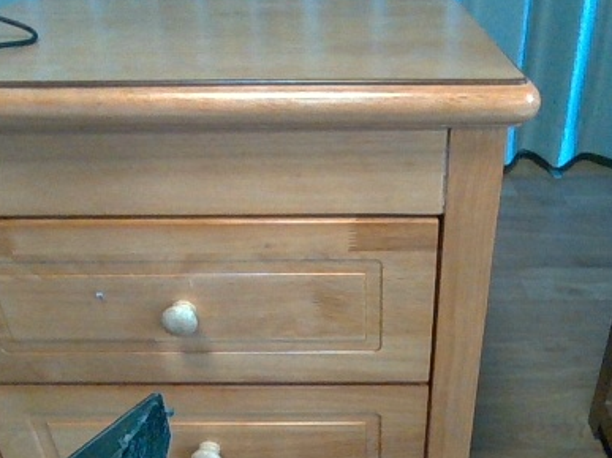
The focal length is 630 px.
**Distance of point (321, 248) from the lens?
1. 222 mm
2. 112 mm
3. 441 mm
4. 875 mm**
3

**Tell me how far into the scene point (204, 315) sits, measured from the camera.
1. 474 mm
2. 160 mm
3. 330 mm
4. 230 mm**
1

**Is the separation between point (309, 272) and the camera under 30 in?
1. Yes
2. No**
1

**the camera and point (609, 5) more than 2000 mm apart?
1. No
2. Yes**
1

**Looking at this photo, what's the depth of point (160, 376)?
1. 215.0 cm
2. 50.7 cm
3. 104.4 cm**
2

